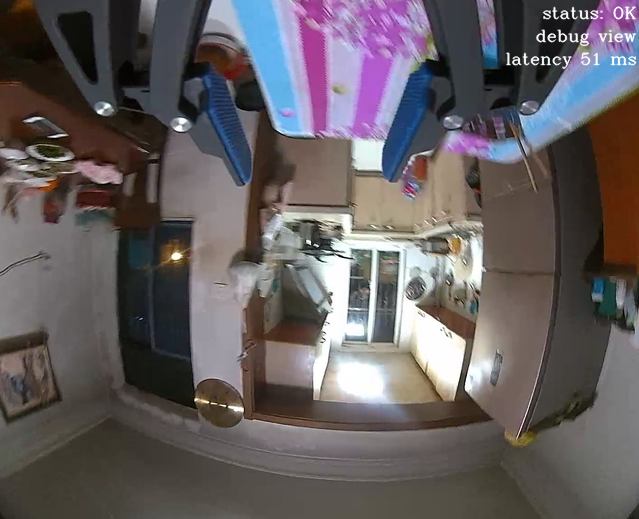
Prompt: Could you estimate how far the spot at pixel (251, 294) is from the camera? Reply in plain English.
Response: The depth is 1.53 meters.

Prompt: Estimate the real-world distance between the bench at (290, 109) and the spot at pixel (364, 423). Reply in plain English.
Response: Approximately 1.69 meters.

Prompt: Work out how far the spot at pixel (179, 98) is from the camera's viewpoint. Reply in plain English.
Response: Approximately 0.06 meters.

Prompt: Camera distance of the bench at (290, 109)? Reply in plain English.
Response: Roughly 0.60 meters from the viewpoint.

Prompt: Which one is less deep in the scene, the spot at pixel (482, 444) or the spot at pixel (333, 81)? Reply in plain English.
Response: Should be the spot at pixel (333, 81).

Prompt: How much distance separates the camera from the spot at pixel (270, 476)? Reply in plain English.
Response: Close to 1.45 meters.

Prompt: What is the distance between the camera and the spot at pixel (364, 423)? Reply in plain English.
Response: Roughly 1.49 meters.

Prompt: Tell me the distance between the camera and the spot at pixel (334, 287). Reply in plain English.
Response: Maybe 3.74 meters.

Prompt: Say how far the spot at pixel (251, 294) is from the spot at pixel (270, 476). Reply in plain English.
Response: ~1.31 meters

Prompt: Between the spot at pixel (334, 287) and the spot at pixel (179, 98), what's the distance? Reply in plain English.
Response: ~3.71 meters

